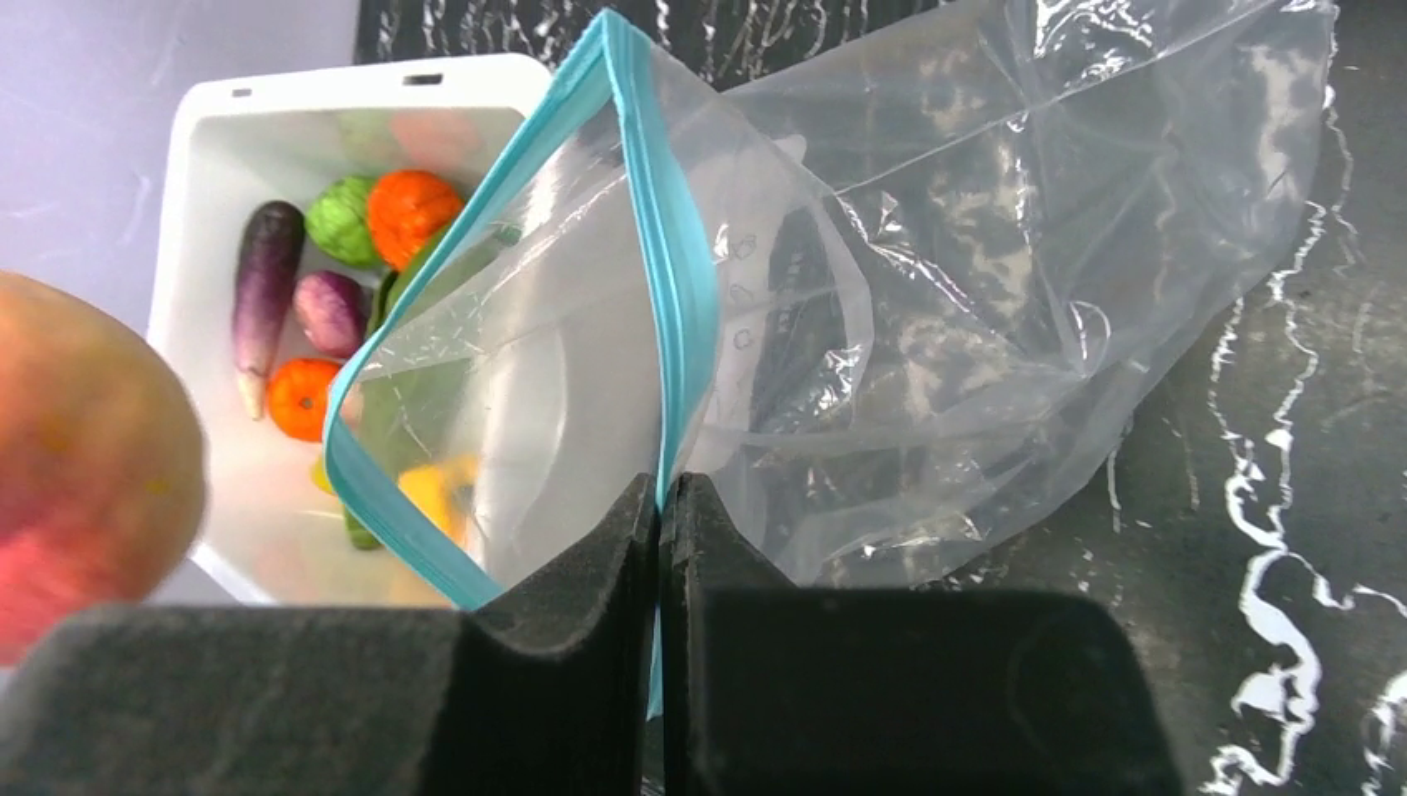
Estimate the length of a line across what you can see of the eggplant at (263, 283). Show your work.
Actual size ≈ 15.6 cm
Endpoints: (241, 396), (280, 201)
Apparent size = √((280 - 241)² + (396 - 201)²) = 199 px
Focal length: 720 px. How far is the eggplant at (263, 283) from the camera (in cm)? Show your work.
Depth = focal length · actual size / apparent size = 720 · 15.6 / 199 = 56.4 cm
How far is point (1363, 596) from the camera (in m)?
0.255
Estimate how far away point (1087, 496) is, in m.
0.307
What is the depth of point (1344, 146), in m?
0.263
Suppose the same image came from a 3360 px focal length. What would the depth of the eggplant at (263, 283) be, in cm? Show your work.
Depth = focal length · actual size / apparent size = 3360 · 15.6 / 199 = 263.4 cm
